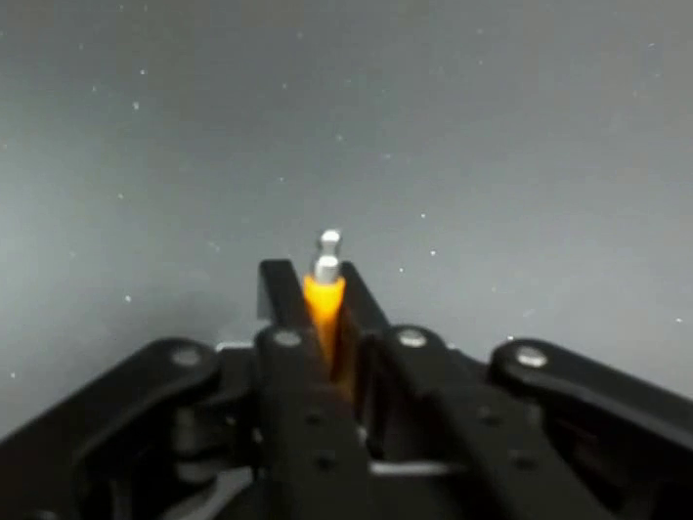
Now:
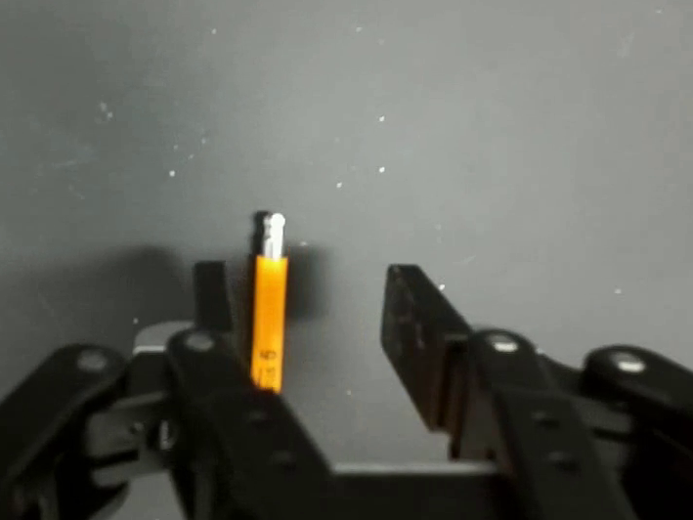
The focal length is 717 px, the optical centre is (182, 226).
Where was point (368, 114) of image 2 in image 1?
[409, 214]
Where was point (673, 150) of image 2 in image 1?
[687, 193]
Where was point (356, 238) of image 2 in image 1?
[424, 309]
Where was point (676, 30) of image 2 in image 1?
[654, 101]
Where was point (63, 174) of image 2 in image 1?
[190, 297]
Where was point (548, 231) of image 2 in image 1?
[593, 278]
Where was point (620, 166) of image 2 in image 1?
[641, 215]
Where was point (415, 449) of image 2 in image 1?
hidden
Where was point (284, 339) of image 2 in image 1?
hidden
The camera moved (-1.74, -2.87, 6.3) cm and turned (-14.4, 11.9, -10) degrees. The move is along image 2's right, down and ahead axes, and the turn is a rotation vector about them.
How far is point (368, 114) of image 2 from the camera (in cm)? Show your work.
Match in image 1: (409, 214)
Lens distortion: small
With the camera's turn undone = (409, 214) rotated by (14.4, -11.9, 10) degrees = (272, 61)
Disparity in x = 272 - 368 = -96 px
Pixels from centre = 272 - 182 = 90 px
Depth = (focal length * move right - pixels from centre * move ahead) / disparity = (717 * (-1.74) - 90 * 6.3) / (-96) = (-1247.58 - 567) / (-96) = -1814.58 / (-96) = 18.9 cm
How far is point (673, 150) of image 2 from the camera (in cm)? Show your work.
Match in image 1: (687, 193)
Lens distortion: small
With the camera's turn undone = (687, 193) rotated by (14.4, -11.9, 10) degrees = (514, 91)
Disparity in x = 514 - 673 = -159 px
Pixels from centre = 514 - 182 = 332 px
Depth = (focal length * move right - pixels from centre * move ahead) / disparity = (717 * (-1.74) - 332 * 6.3) / (-159) = (-1247.58 - 2091.6) / (-159) = -3339.18 / (-159) = 21.0 cm
